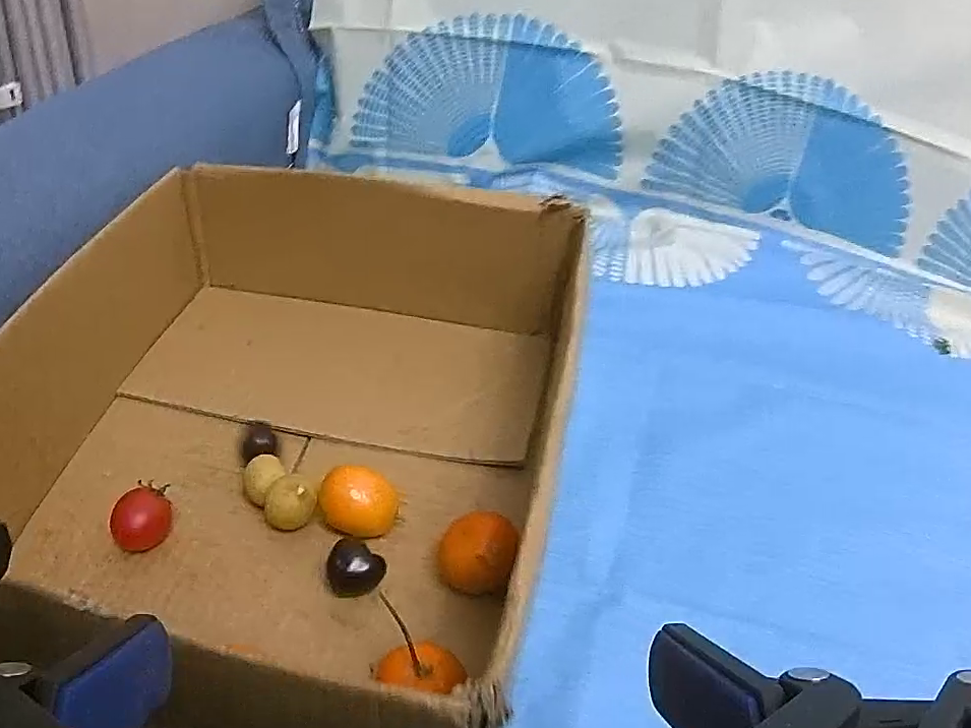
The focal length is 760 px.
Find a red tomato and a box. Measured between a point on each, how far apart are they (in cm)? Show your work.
Red tomato: at (143, 517), depth ≈ 37.1 cm
Box: at (398, 327), depth ≈ 52.5 cm
Gap across the image ≈ 17.4 cm
Depth gap = 52.5 − 37.1 = 15.4 cm
Straight-line distance = √(gap across the image² + depth gap²) = √(17.4² + 15.4²) = 23.2 cm
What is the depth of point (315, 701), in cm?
23.0
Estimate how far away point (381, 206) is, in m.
0.482
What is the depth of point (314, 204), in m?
0.493
